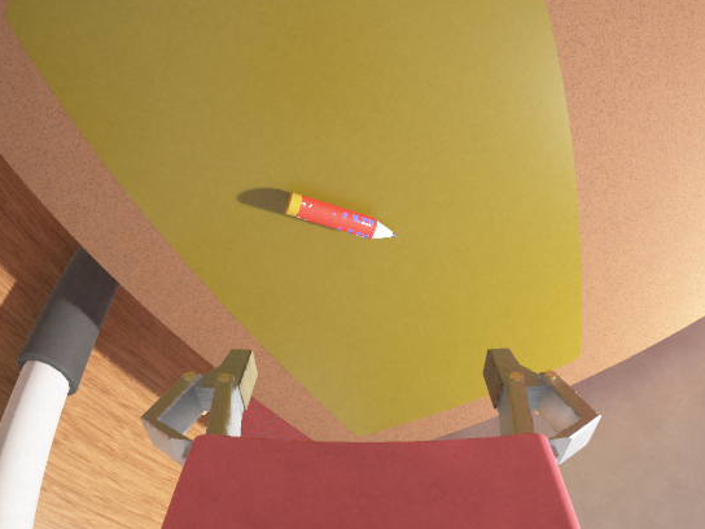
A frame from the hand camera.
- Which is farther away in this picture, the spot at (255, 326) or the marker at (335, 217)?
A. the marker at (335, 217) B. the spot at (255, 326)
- B
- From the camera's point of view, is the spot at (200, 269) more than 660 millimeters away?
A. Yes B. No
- B
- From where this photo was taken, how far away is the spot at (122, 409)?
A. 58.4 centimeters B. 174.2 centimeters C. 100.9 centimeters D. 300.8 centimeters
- A
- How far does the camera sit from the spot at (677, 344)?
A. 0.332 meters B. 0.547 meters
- B
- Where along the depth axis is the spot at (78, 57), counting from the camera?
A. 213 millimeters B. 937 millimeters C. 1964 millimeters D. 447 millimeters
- A
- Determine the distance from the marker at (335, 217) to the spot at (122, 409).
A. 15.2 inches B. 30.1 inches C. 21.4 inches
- C
